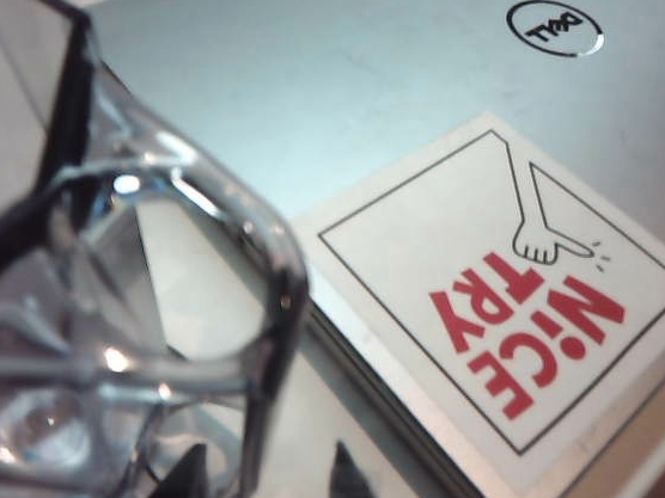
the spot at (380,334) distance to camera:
14cm
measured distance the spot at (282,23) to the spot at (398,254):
12cm
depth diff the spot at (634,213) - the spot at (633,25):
-7cm
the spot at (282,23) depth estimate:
22cm
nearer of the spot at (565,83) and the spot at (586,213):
the spot at (586,213)
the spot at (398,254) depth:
16cm
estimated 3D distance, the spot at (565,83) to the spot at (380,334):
13cm
